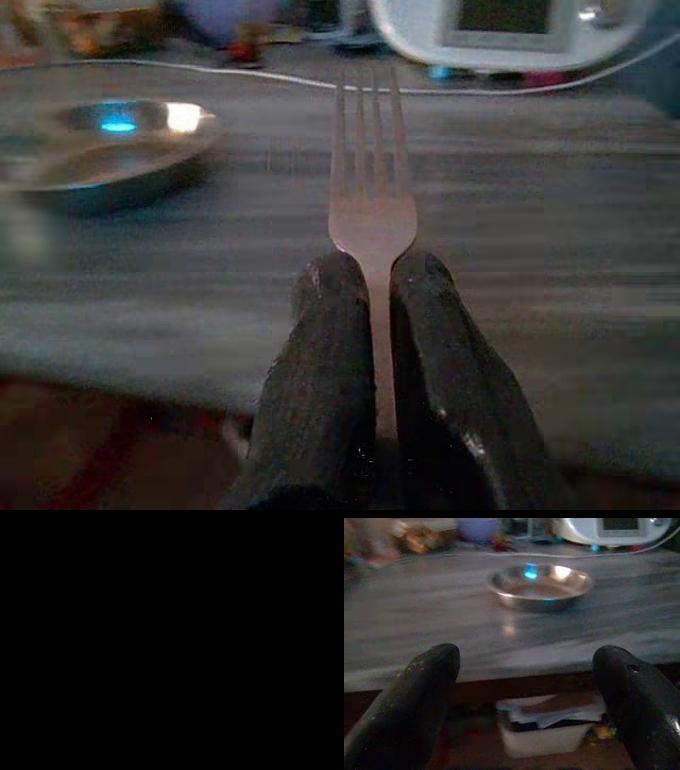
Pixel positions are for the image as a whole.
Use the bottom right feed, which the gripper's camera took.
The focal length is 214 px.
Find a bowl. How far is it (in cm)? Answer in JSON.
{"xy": [538, 583], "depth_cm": 32.1}
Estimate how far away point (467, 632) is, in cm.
22.4
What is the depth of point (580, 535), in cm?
53.1
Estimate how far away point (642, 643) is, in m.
0.219
